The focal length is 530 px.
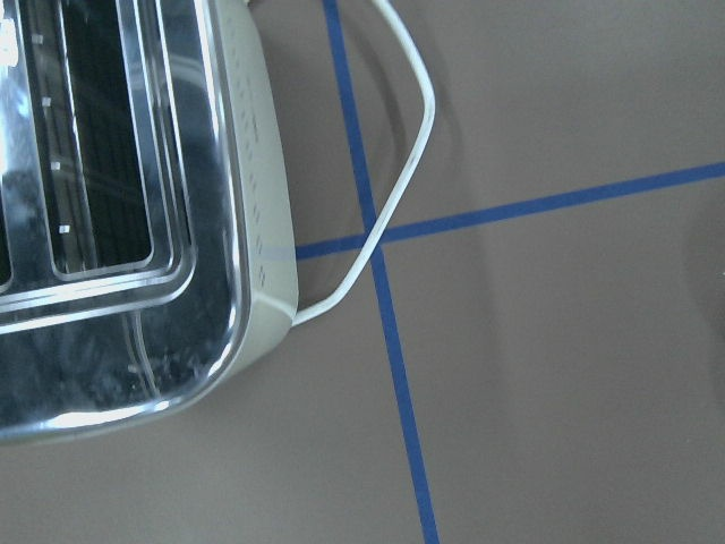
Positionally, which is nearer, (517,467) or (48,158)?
(48,158)

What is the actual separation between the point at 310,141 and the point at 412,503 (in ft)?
0.90

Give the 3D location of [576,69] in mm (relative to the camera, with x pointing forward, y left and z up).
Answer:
(385, -157, 150)

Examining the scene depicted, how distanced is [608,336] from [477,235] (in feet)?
0.39

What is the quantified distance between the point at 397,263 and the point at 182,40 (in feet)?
0.72

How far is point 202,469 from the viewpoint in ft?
1.25

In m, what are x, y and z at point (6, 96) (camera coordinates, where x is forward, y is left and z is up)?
(0.200, 0.136, 0.068)

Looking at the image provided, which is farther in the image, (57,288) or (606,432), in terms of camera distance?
(606,432)

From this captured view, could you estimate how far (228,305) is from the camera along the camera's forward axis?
19.8cm

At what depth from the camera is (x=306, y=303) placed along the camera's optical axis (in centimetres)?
38.4

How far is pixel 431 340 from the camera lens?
382 millimetres

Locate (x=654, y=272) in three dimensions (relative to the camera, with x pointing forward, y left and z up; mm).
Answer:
(381, -211, 1)

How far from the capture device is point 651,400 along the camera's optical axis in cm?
37.8

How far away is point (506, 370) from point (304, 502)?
17.5 centimetres

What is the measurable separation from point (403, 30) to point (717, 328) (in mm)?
315

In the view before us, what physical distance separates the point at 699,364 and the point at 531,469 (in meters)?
0.14

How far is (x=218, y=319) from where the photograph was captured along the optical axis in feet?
0.65

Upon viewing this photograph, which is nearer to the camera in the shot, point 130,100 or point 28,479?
point 130,100

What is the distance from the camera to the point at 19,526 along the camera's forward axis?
15.04 inches

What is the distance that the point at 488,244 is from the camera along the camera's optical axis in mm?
383

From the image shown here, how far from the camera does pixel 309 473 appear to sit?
0.38 metres
